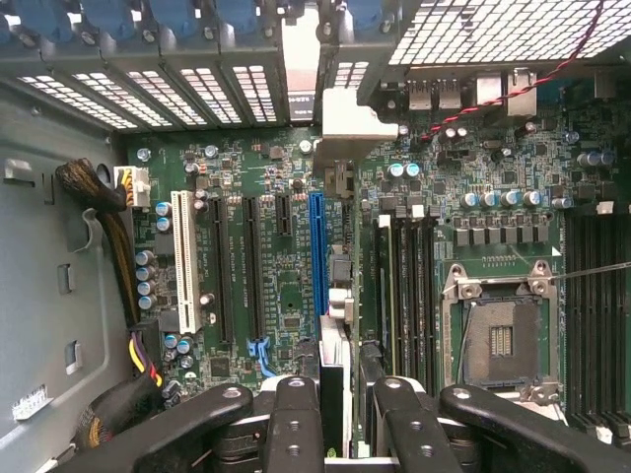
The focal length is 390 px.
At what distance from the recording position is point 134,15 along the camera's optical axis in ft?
0.419

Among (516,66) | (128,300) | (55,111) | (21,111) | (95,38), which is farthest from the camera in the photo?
(128,300)

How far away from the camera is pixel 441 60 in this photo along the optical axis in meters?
0.203

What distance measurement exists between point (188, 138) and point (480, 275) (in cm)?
20.4

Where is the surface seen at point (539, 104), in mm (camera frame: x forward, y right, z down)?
(244, 143, -87)

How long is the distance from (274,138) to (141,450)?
7.75 inches

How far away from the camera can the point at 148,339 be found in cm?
22.7

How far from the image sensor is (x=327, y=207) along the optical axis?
0.244m

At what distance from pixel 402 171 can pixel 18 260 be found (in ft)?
0.653

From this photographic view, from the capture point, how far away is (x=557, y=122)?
0.246 metres

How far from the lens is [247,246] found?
24.0cm

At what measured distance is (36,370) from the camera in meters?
0.163

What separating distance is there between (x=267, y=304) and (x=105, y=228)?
104mm

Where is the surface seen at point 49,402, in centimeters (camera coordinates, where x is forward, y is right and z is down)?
(16.6, -11.5, 7.0)

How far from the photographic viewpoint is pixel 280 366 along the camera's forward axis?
24.8 cm

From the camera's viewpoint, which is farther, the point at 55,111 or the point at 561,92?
the point at 561,92

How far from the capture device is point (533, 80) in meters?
0.216

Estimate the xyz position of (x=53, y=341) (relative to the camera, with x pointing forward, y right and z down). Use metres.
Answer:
(0.175, -0.119, 0.046)

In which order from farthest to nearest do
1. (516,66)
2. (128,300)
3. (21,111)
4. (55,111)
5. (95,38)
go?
(128,300)
(516,66)
(55,111)
(21,111)
(95,38)

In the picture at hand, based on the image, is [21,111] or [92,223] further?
[92,223]

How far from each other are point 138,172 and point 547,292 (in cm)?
26.4

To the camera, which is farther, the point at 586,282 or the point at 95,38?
the point at 586,282

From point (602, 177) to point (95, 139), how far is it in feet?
1.026
